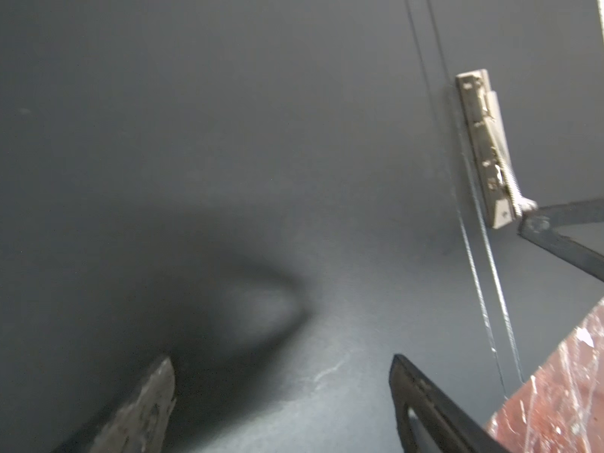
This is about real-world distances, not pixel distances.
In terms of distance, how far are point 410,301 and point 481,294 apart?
63mm

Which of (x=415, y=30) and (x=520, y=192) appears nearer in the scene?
(x=415, y=30)

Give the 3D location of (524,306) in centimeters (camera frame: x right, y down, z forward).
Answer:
(16.2, 5.4, 20.3)

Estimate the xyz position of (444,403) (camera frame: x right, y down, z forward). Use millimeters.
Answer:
(38, 45, 73)

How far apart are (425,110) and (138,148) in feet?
0.525

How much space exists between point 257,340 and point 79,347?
0.066m

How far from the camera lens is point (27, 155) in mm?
78

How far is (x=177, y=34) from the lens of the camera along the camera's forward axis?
101 mm

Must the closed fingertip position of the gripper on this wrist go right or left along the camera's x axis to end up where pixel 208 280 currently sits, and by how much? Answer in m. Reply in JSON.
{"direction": "left", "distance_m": 0.030}

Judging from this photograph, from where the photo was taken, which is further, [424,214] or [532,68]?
[532,68]

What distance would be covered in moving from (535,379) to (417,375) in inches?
7.58

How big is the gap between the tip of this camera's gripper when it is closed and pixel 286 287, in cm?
3.4

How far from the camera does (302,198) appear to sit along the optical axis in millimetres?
124

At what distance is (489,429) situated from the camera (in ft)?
0.589

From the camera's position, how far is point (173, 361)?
9.6cm

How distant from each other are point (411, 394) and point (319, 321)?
0.051 m

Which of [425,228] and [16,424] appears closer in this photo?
[16,424]

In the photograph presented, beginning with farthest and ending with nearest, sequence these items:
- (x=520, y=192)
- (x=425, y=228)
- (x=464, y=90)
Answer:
(x=520, y=192)
(x=464, y=90)
(x=425, y=228)

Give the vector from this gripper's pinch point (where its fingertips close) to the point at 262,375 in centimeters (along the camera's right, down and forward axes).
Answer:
(-0.8, 1.1, 1.8)

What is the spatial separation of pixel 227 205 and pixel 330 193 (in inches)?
2.08

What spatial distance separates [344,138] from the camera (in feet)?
0.446

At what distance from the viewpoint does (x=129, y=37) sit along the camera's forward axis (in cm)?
9.3

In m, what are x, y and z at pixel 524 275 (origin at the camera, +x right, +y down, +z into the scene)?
(0.163, 0.034, 0.205)

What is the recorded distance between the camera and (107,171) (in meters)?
0.088

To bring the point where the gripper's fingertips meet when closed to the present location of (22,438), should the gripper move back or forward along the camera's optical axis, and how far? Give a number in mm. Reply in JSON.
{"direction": "back", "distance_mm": 19}

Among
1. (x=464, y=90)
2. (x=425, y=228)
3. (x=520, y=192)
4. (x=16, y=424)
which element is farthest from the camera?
(x=520, y=192)

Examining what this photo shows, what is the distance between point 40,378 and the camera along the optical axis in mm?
77
